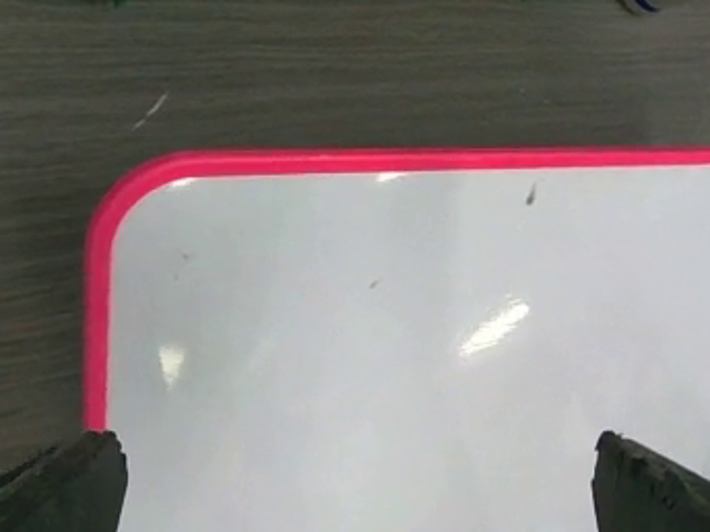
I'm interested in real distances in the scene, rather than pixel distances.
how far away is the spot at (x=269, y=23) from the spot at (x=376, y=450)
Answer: I'd say 23.0 centimeters.
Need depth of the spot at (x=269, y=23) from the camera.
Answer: It's 42.0 centimeters away.
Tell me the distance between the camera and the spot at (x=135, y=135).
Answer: Maybe 38.2 centimeters.
